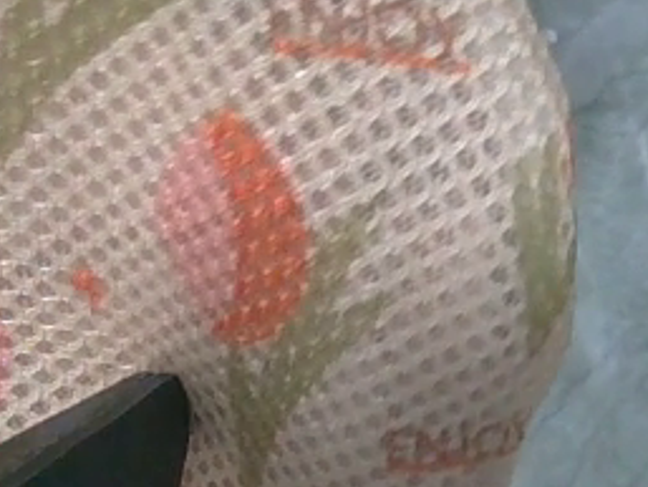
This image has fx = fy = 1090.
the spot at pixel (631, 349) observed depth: 9.5 in
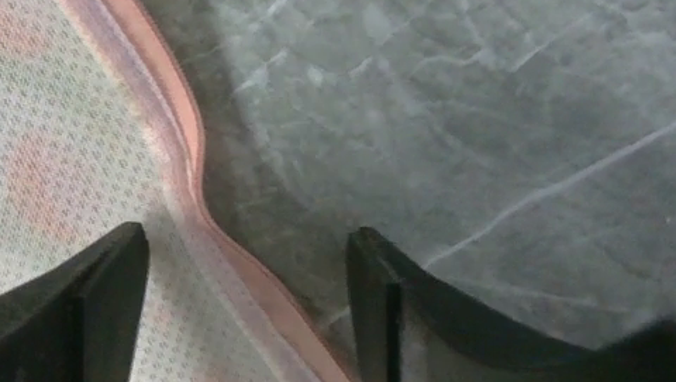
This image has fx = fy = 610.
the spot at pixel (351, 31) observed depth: 5.7 in
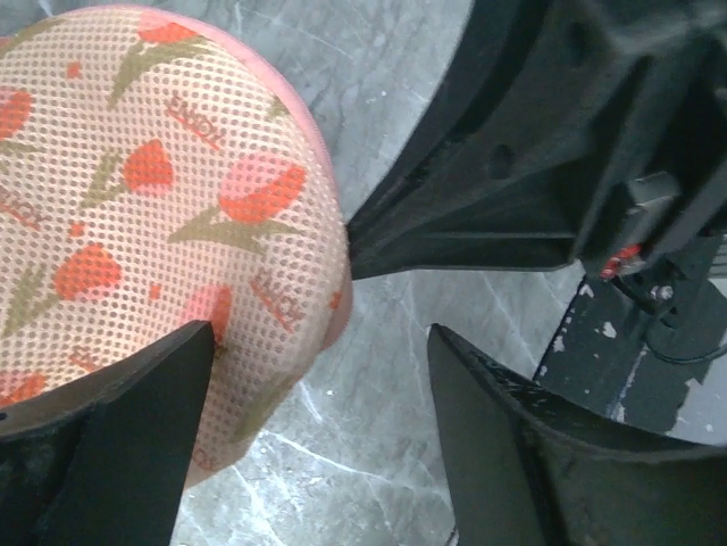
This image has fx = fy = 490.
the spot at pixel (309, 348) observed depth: 5.5 in
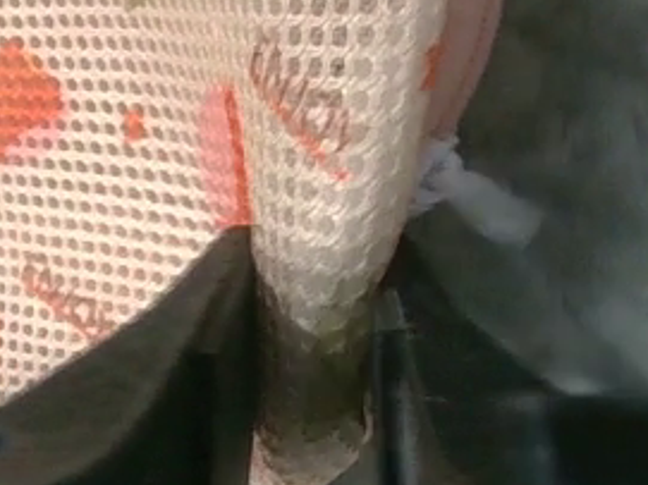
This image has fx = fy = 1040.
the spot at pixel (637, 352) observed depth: 5.6 in
